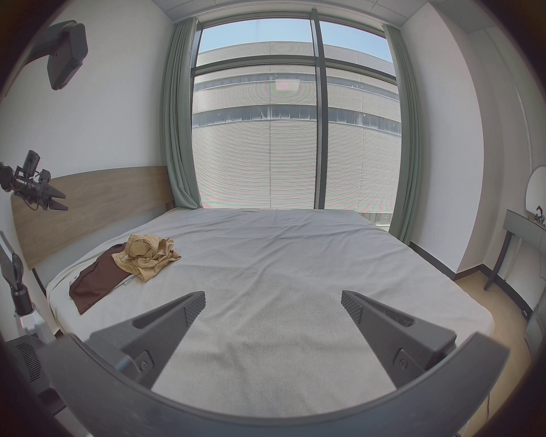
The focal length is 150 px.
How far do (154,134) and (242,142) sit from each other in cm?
97.2

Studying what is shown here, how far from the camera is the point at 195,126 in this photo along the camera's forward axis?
1.322 meters

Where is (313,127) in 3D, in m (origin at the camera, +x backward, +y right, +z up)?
(-1.364, 0.421, 0.958)

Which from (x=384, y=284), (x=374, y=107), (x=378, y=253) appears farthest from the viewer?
(x=374, y=107)

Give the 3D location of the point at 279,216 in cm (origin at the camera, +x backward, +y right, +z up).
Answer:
(-120.4, 5.2, 1.4)

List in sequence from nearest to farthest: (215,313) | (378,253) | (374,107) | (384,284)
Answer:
(215,313) → (384,284) → (378,253) → (374,107)

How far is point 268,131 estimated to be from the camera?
1.377 m

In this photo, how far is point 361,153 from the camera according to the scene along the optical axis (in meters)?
1.310

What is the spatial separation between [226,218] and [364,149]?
59.83 inches

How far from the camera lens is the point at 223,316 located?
346 millimetres

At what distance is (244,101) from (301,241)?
1502 mm

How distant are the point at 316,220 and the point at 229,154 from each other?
1.096m

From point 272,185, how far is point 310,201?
46.3 cm

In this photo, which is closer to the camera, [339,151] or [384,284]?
[384,284]

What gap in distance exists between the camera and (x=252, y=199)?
1.577 meters

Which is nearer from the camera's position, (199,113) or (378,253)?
(378,253)

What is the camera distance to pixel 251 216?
1221 mm

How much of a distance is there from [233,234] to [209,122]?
1.278 metres

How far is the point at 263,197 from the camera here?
1.575m

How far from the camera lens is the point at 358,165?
134.8 centimetres

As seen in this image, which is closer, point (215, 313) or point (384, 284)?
point (215, 313)

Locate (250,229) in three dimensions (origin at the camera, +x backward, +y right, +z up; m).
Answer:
(-0.944, -0.148, -0.070)

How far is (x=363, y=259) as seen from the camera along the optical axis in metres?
0.590
